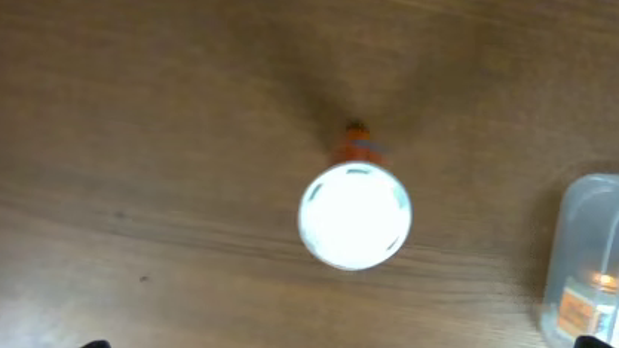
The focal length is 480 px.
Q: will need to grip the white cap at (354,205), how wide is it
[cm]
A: About 3.5 cm.
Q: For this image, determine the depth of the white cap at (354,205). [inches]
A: About 5.8 in.
